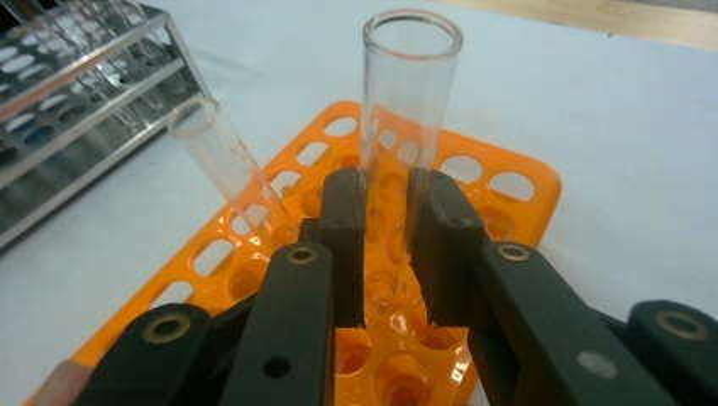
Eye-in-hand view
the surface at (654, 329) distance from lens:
5.8 centimeters.
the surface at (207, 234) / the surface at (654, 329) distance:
15.0 centimeters.
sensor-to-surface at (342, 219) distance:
8.2 centimeters.
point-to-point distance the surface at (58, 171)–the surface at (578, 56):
37.7 centimeters.
